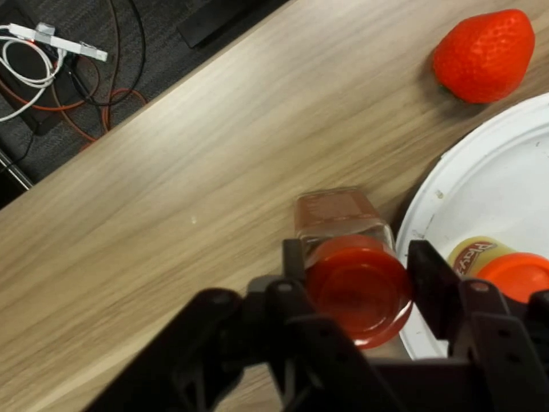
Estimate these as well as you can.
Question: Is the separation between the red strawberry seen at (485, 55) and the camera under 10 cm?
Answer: No

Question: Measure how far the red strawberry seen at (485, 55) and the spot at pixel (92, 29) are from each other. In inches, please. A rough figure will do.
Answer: Straight line: 52 in.

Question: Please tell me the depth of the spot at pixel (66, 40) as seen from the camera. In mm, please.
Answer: Depth: 1252 mm.

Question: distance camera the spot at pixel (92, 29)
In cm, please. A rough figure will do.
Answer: The depth is 127 cm.

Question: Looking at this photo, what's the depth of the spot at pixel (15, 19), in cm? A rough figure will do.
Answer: I'd estimate 127 cm.

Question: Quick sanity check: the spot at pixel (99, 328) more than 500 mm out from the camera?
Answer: No

